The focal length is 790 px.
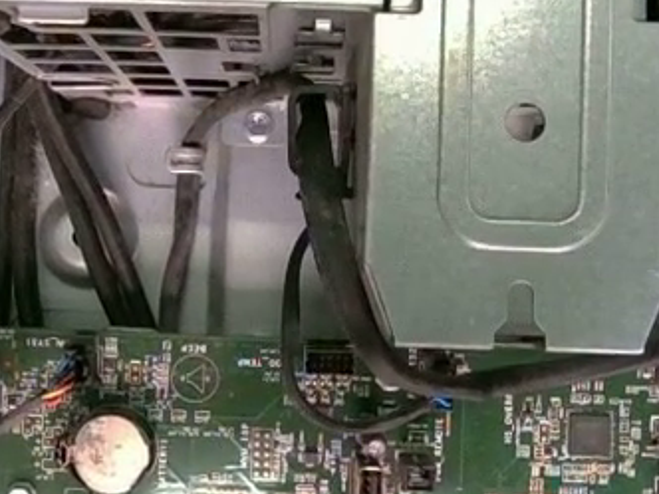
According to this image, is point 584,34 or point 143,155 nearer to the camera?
point 584,34

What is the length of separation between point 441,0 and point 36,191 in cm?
13.6

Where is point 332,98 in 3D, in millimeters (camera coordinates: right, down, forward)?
(0, -27, 144)

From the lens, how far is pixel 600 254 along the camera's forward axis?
0.412 feet

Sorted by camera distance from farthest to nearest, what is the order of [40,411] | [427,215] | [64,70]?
[40,411], [64,70], [427,215]

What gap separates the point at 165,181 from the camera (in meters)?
0.218

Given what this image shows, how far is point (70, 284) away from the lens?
216 mm

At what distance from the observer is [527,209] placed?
4.90 inches

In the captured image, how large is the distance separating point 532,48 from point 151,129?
0.124 metres

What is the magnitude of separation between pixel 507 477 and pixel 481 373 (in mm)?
35

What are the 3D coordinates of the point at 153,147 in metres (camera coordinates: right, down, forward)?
(-0.050, -0.028, 0.218)

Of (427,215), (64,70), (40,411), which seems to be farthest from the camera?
(40,411)

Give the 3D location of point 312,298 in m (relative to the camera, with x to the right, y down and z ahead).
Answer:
(-0.005, 0.014, 0.217)

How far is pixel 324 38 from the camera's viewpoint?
0.143 metres

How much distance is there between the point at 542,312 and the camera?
0.410ft

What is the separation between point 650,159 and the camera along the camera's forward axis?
4.96 inches

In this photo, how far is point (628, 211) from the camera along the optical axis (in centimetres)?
12.6

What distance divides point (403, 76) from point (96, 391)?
0.123m

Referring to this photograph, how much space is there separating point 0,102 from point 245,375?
0.095 m

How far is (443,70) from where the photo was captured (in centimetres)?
12.3

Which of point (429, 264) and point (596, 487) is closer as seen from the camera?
point (429, 264)
